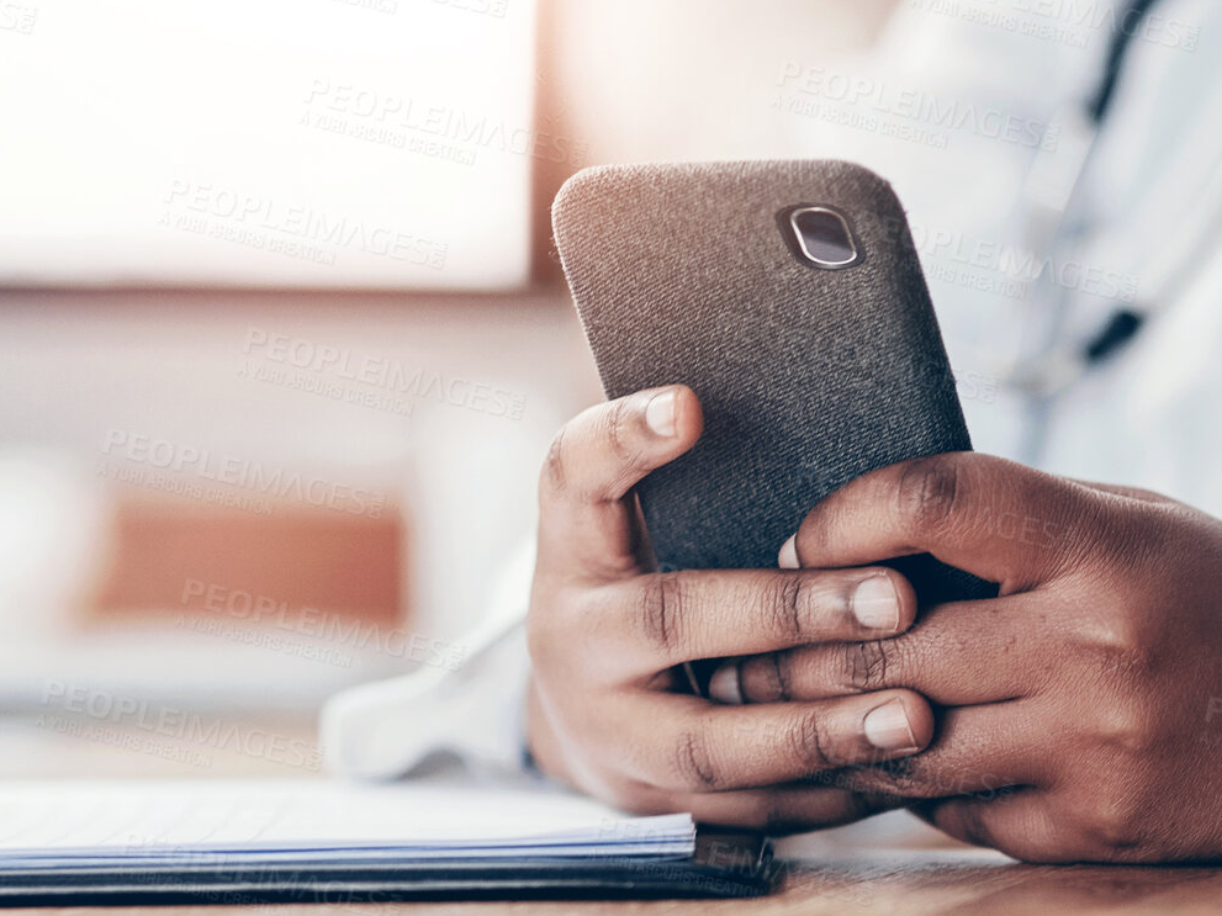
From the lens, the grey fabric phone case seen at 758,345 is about 310 millimeters away.
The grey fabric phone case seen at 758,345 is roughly 72 millimeters across.
